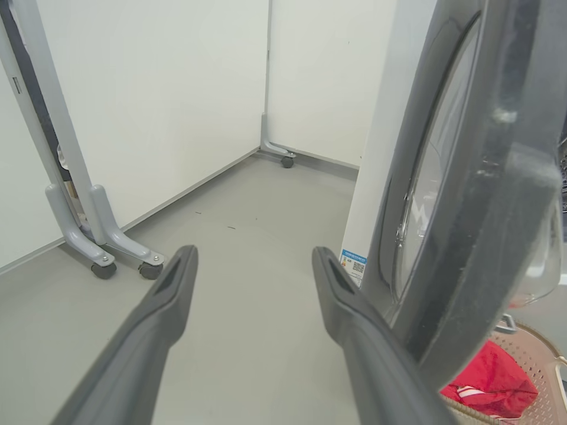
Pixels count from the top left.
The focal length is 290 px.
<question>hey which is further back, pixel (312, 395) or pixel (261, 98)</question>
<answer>Pixel (261, 98)</answer>
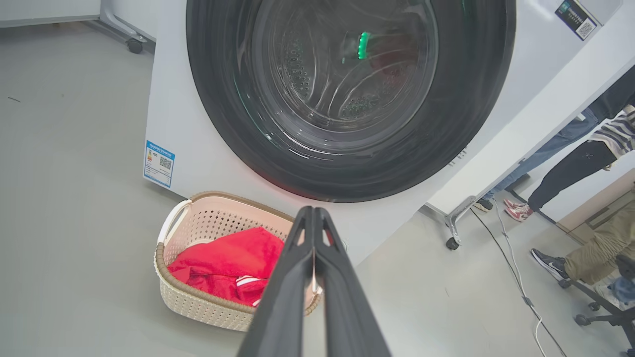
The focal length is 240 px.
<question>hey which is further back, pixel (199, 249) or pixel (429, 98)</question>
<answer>Pixel (199, 249)</answer>
